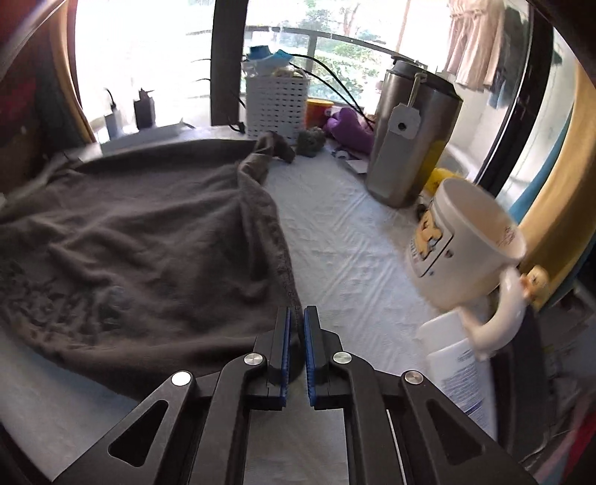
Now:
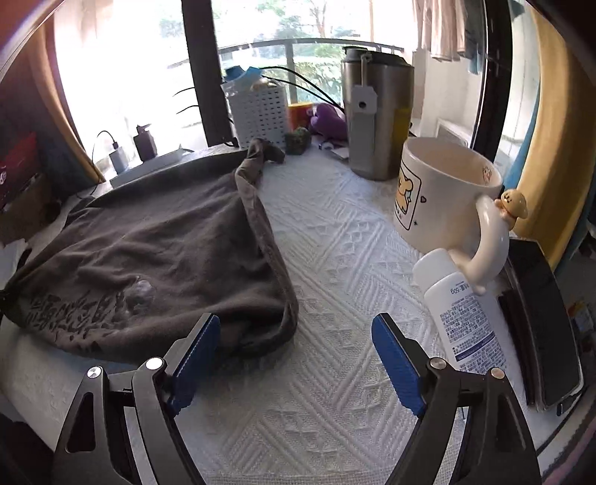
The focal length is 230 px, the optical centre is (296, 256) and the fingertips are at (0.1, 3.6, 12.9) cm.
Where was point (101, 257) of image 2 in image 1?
[75, 240]
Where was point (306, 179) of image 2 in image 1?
[316, 189]
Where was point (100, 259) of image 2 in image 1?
[73, 242]
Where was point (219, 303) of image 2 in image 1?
[207, 335]
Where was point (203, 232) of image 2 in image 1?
[193, 236]
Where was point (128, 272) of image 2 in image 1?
[102, 268]
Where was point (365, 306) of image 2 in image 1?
[367, 357]
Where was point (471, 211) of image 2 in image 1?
[492, 278]
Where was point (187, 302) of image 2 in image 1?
[169, 328]
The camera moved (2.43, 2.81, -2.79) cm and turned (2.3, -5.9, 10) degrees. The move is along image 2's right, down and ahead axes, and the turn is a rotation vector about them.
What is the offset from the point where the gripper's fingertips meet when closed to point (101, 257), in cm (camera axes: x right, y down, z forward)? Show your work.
Match in image 1: (75, 240)
Lens distortion: too large to triangulate
Estimated depth: about 20.2 cm
Right of the camera: about -23.6 cm
Down from the camera: about 0.2 cm
From the fingertips = (right, down, depth) - fingertips = (-23.6, 0.2, 20.2) - (0.1, 3.6, 12.9) = (-23.7, -3.4, 7.3) cm
Is that point where the fingertips would close? no
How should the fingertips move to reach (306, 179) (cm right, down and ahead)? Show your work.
Match in image 1: (316, 189)
Lens distortion: small
Without the rotation = (316, 189) rotated by (-2.3, 5.9, -10) degrees = (328, 194)
Shift in x = 328 - 306 = 22 px
Pixels from centre = 328 - 296 = 32 px
Depth = (focal length * move right - pixels from centre * move ahead) / shift = (230 * 2.43 - 32 * (-2.79)) / 22 = (558.9 - (-89.28)) / 22 = 648.18 / 22 = 29.5 cm
Right of the camera: about 1.3 cm
Down from the camera: about -10.3 cm
From the fingertips = (right, down, depth) - fingertips = (1.3, -10.3, 29.5) - (0.1, 3.6, 12.9) = (1.2, -13.9, 16.6) cm
Is that point where the fingertips would close? no
